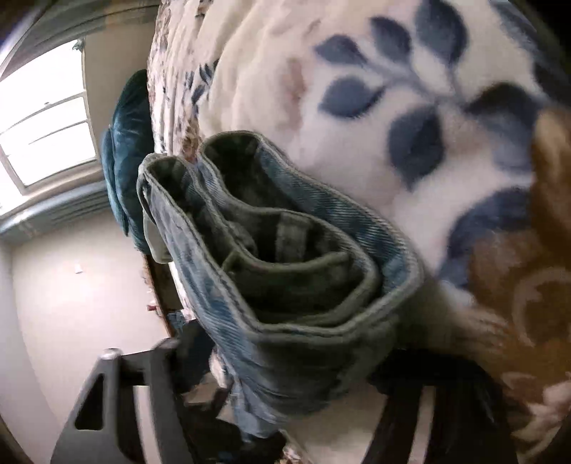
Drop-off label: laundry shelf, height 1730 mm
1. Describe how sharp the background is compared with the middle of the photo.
Blurrier than the middle
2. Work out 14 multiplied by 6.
84
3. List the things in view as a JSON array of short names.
["folded denim", "floral blanket", "teal cushion", "window", "wall", "gripper fingers"]
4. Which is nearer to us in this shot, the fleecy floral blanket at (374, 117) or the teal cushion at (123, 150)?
fleecy floral blanket
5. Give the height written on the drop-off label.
1730 mm
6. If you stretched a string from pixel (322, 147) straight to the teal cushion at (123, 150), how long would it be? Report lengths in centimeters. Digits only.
110.7
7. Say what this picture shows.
A crumpled piece of blue denim lies on a floral fabric between dark gripper fingers, with a bright window in the tilted room behind.
